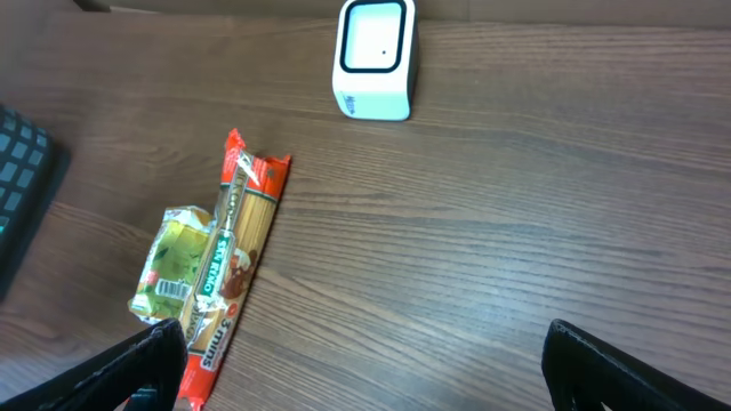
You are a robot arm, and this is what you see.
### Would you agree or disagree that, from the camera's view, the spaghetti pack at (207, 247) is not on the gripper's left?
disagree

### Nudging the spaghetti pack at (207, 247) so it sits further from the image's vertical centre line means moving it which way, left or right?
left

